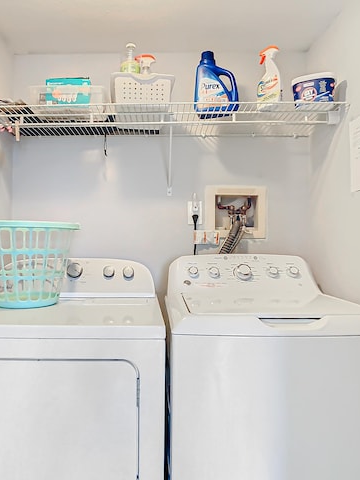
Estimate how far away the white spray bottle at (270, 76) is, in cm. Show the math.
Endpoints: (269, 46), (269, 105)
Actual size ≈ 25.0 cm
Size in pixels = 105 − 46 = 59 px
Focal length ≈ 360 px
Distance from the camera = focal length × actual size ÷ size in pixels = 360 × 25.0 ÷ 59 = 152.5 cm
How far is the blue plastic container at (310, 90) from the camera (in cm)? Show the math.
Endpoints: (291, 90), (335, 82)
Actual size ≈ 17.8 cm
Size in pixels = √((335 − 291)² + (90 − 82)²) = 45 px
Distance from the camera = focal length × actual size ÷ size in pixels = 360 × 17.8 ÷ 45 = 142.4 cm
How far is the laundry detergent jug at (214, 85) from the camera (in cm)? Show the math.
Endpoints: (210, 50), (210, 118)
Actual size ≈ 28.8 cm
Size in pixels = 118 − 50 = 68 px
Distance from the camera = focal length × actual size ÷ size in pixels = 360 × 28.8 ÷ 68 = 152.5 cm
